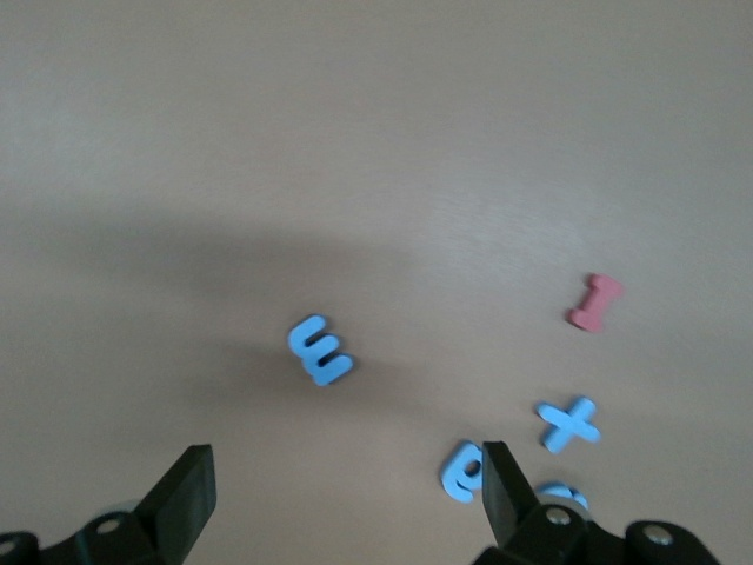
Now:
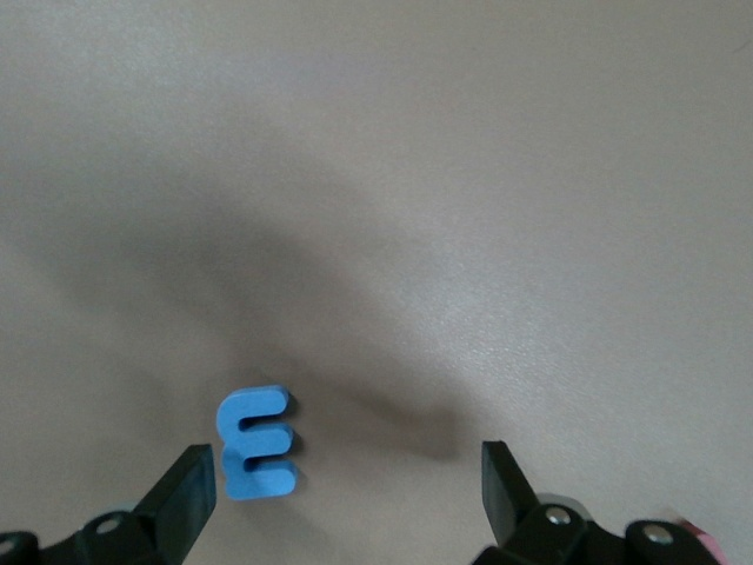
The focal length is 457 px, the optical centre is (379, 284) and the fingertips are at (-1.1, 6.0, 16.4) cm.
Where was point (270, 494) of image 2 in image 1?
[340, 373]
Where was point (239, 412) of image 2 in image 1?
[301, 336]
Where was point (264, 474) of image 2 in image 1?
[332, 364]
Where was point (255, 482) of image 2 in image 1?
[329, 369]
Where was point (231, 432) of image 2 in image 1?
[301, 349]
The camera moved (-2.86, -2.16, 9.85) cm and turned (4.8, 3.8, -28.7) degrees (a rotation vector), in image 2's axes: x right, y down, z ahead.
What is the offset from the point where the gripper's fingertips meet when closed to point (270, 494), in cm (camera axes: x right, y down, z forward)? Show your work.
Same point in image 1: (340, 373)
Lens distortion: small
Without the rotation = (340, 373) rotated by (-4.8, -3.8, 28.7) degrees = (261, 375)
Parallax in y = 375 - 494 = -119 px
Pixels from centre = 375 - 284 = 91 px
Depth = (focal length * move down - pixels from centre * move ahead) / parallax = (457 * (-2.16) - 91 * 9.85) / (-119) = (-987.12 - 896.35) / (-119) = -1883.47 / (-119) = 15.8 cm
Right of the camera = (x - centre x) * depth / focal length = (270 - 379) * 15.8 / 457 = -3.8 cm
Down from the camera = (y - centre y) * depth / focal length = (494 - 284) * 15.8 / 457 = 7.3 cm
Offset = (right, down, depth) - fingertips = (-3.8, 7.3, 15.8) - (-1.1, 6.0, 16.4) = (-2.7, 1.3, -0.6) cm
Would the fingertips close on that exact spot? maybe
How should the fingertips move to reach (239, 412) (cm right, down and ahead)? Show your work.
Same point in image 1: (301, 336)
Lens distortion: small
Without the rotation = (301, 336) rotated by (-4.8, -3.8, 28.7) degrees = (244, 322)
Parallax in y = 322 - 412 = -90 px
Pixels from centre = 322 - 284 = 38 px
Depth = (focal length * move down - pixels from centre * move ahead) / parallax = (457 * (-2.16) - 38 * 9.85) / (-90) = (-987.12 - 374.3) / (-90) = -1361.42 / (-90) = 15.1 cm
Right of the camera = (x - centre x) * depth / focal length = (239 - 379) * 15.1 / 457 = -4.6 cm
Down from the camera = (y - centre y) * depth / focal length = (412 - 284) * 15.1 / 457 = 4.2 cm
Offset = (right, down, depth) - fingertips = (-4.6, 4.2, 15.1) - (-1.1, 6.0, 16.4) = (-3.5, -1.8, -1.3) cm
Would the fingertips close on that exact spot? no
